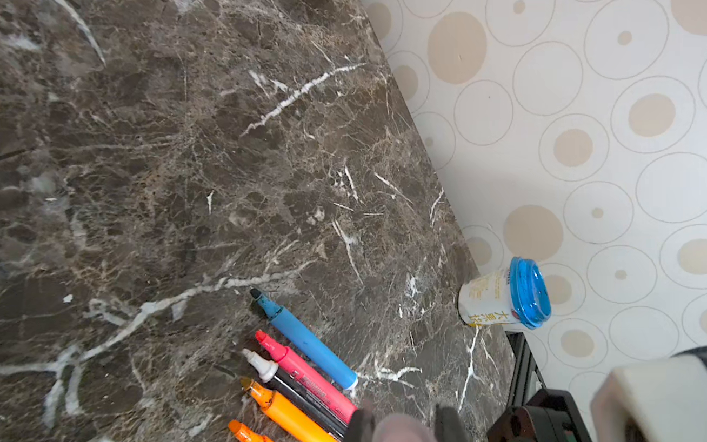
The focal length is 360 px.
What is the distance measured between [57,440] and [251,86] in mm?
274

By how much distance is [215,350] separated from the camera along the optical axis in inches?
10.23

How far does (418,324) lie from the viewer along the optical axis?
44.0 centimetres

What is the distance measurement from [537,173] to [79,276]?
60.7 centimetres

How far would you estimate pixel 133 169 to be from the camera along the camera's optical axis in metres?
0.26

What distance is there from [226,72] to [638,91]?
1.803ft

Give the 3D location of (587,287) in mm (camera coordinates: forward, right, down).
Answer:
(606, 425, 114)

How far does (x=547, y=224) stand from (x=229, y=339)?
1.820 ft

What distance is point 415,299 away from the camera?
45.5 centimetres

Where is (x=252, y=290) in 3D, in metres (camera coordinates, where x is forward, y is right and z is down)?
(0.285, -0.073, 0.049)

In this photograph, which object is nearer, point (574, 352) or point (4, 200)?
point (4, 200)

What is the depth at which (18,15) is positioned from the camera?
0.784 feet

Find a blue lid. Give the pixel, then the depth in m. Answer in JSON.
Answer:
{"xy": [531, 295], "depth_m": 0.454}

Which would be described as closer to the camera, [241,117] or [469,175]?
[241,117]

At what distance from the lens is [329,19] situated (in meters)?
0.50

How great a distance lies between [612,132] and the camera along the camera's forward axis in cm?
51.4

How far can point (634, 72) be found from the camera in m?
0.48

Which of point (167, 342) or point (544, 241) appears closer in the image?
point (167, 342)
